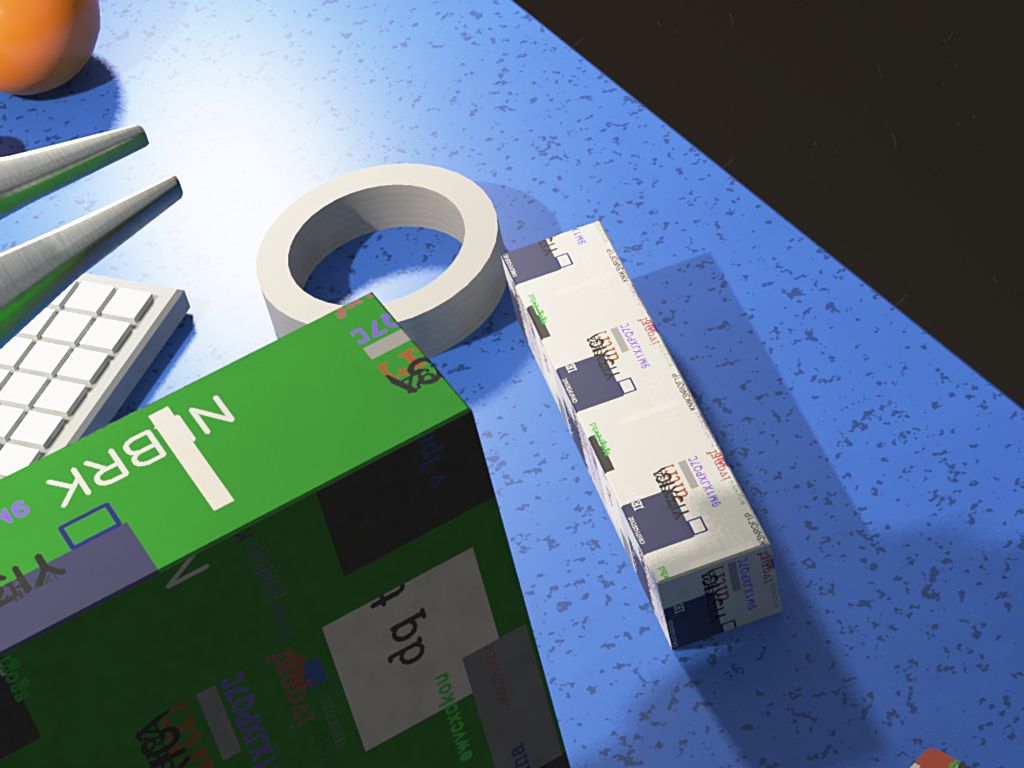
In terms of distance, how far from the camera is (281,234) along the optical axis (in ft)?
3.91

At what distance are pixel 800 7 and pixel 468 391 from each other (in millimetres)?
1385

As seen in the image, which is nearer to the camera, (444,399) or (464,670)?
(444,399)

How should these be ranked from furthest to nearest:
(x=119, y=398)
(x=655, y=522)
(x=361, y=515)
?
1. (x=119, y=398)
2. (x=655, y=522)
3. (x=361, y=515)

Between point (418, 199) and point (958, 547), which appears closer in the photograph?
point (958, 547)

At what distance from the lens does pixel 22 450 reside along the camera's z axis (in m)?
1.13

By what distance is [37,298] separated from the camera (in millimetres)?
839

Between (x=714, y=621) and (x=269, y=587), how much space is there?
0.994ft

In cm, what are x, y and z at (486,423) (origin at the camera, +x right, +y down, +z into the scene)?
(-1.0, 1.6, 112.0)

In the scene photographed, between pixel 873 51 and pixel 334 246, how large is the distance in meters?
1.26

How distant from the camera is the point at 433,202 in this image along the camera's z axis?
1.20 meters

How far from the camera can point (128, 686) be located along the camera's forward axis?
0.74 meters

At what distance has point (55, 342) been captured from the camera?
1.18m

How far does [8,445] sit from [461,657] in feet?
1.29

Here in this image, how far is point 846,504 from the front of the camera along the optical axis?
41.43 inches

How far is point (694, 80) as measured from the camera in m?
2.41

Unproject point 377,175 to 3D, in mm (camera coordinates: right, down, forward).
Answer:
(-58, -90, 1208)
